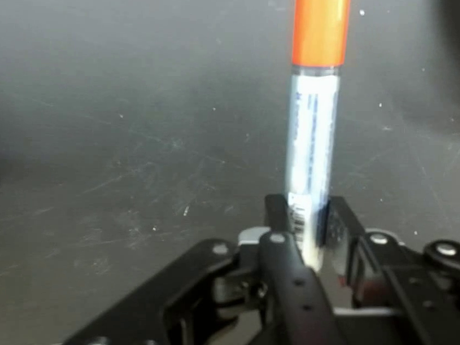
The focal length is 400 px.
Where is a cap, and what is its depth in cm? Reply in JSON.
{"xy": [322, 24], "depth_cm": 13.5}
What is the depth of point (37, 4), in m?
0.255
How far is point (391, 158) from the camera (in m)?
0.282
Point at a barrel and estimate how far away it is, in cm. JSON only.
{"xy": [312, 138], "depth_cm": 14.9}
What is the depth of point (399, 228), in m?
0.299
